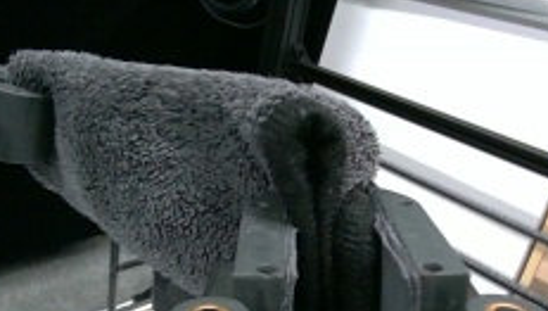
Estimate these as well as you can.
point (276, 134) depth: 94 mm
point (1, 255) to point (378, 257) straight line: 1510 mm
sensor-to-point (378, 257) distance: 91 mm
